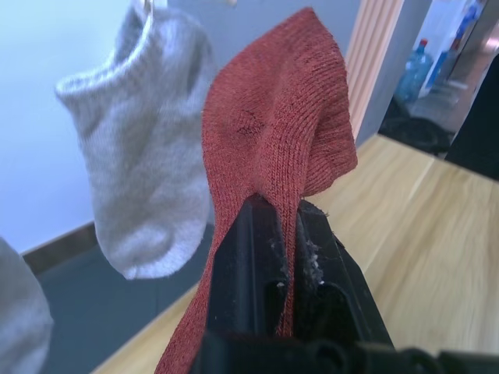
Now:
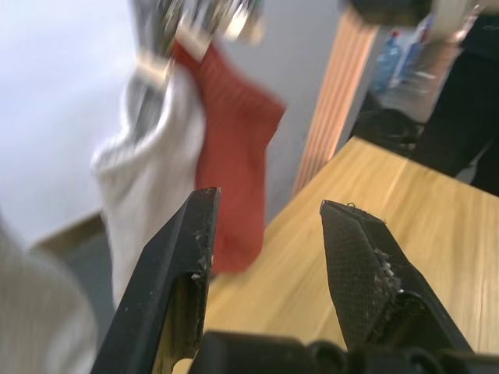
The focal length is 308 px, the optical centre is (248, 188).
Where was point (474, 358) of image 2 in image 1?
on the gripper
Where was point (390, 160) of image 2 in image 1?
[415, 157]
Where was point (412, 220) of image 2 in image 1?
[439, 219]
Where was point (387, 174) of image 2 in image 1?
[411, 172]
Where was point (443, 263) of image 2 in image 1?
[475, 267]
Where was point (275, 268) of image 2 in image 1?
hidden
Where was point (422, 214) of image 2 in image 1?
[450, 214]
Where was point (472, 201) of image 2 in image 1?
out of view
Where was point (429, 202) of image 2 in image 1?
[460, 201]
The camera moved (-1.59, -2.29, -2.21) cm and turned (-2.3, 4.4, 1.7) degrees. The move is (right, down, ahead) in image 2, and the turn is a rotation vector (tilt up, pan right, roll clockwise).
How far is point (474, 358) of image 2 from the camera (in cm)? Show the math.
In image 1: it moves with the camera, so can't triangulate
Depth by eye: about 4.8 cm
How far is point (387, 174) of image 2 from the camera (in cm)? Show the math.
In image 1: (411, 172)
Lens distortion: small
Corrected for the turn = (411, 172) rotated by (2.3, -4.4, -1.7) degrees = (382, 156)
Shift in y = 156 - 174 = -18 px
Pixels from centre = 156 - 188 = -32 px
Depth = (focal length * move down - pixels from centre * move ahead) / shift = (308 * (-2.29) - (-32) * (-2.21)) / (-18) = (-705.32 - 70.72) / (-18) = -776.04 / (-18) = 43.1 cm
